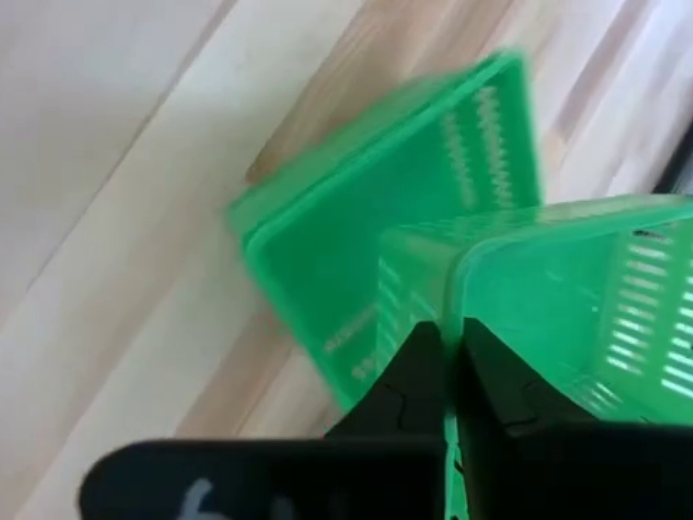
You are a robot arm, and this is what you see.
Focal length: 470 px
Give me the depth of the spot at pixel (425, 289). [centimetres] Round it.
About 11 cm

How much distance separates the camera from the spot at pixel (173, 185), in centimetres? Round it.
About 21 cm

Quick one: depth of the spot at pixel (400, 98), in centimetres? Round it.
About 23 cm

